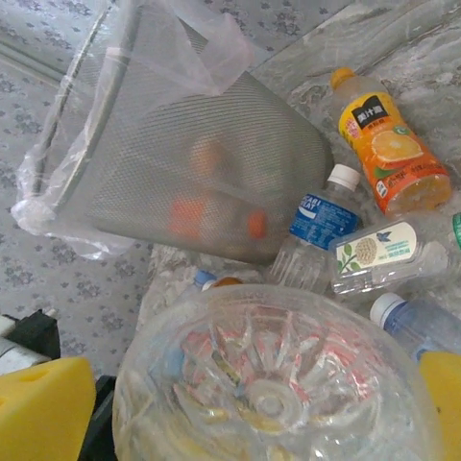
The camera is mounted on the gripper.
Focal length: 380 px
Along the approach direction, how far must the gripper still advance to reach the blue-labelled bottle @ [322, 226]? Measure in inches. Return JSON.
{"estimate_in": 10.8}
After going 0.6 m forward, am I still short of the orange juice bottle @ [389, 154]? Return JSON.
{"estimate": false}
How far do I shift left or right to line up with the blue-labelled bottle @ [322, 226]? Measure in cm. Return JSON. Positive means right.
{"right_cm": 7.2}
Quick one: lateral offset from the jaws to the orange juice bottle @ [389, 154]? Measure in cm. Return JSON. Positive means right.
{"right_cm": 12.4}
